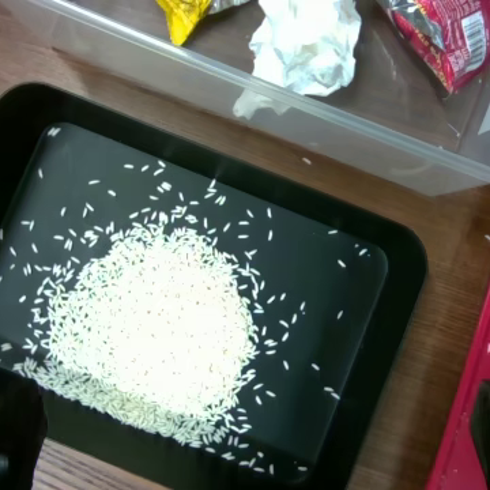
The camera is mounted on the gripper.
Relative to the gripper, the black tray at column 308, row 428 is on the right.
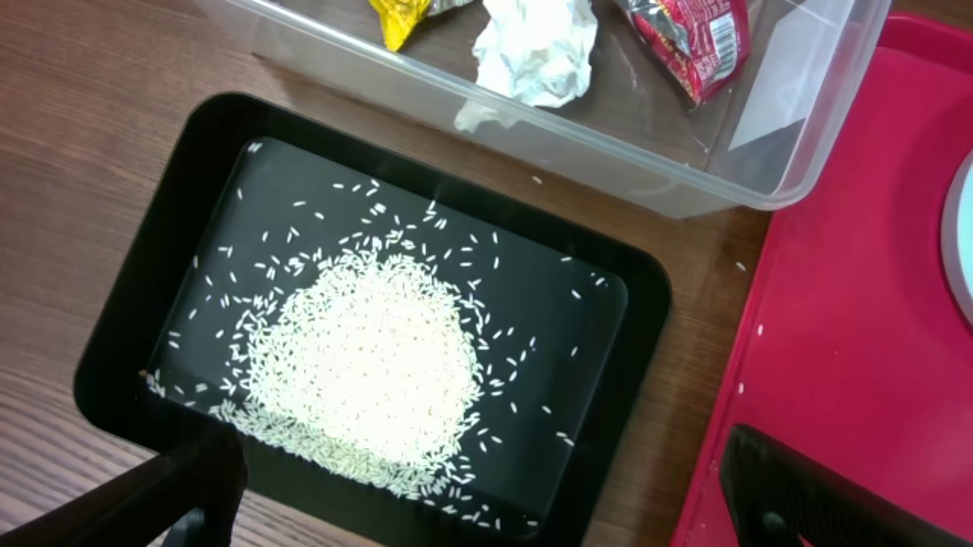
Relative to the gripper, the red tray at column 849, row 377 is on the right.
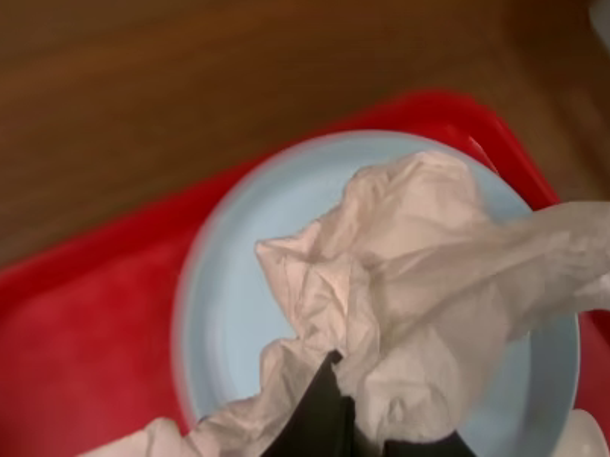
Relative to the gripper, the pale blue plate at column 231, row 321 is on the left.
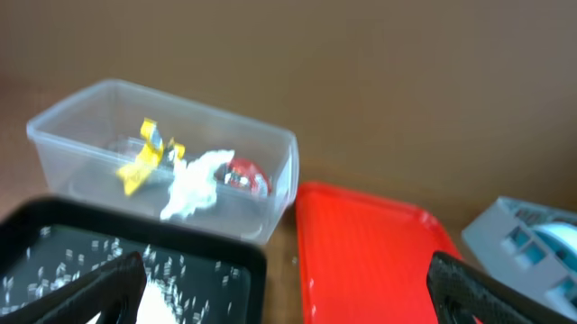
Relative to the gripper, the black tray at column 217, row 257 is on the left.
